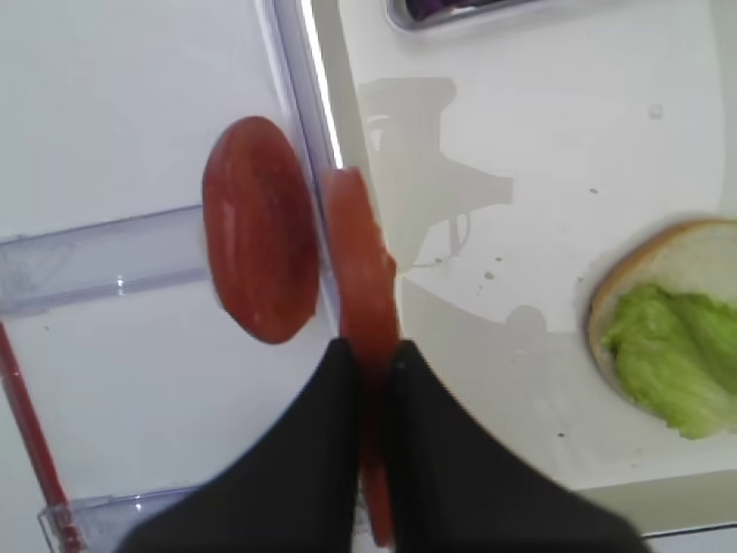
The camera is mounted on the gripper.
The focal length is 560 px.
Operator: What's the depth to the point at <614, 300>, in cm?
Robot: 23.2 centimeters or so.
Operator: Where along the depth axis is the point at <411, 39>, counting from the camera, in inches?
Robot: Approximately 8.9 inches.
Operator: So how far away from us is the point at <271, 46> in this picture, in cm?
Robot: Depth: 23.1 centimeters.
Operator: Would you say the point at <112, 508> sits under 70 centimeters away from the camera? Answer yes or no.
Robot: yes
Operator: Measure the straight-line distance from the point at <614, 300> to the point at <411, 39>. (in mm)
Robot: About 134 millimeters apart.
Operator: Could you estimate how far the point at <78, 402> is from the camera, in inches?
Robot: Estimated at 11.0 inches.
